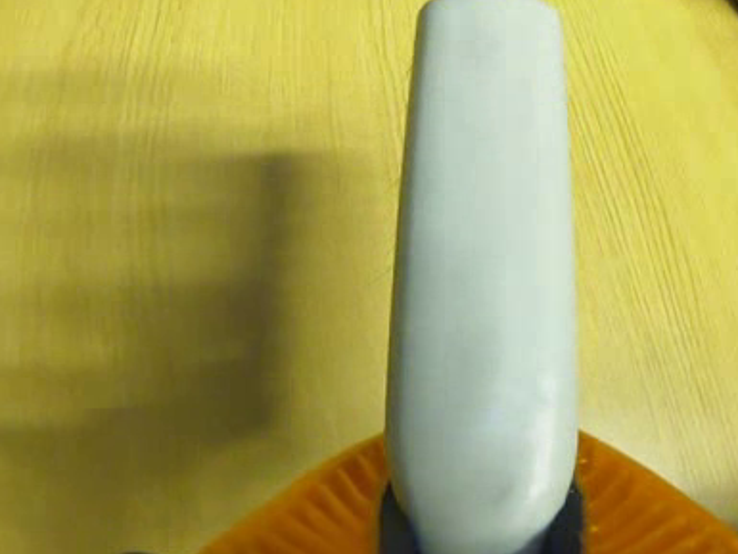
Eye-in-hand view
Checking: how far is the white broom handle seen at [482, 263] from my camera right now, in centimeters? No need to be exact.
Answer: approximately 12 centimeters
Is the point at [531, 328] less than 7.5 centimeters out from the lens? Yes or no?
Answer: no
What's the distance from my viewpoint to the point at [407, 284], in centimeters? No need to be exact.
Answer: approximately 12 centimeters
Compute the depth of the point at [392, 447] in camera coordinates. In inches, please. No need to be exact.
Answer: approximately 5 inches
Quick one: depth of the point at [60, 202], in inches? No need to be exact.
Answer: approximately 10 inches
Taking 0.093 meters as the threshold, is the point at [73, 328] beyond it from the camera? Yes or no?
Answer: yes
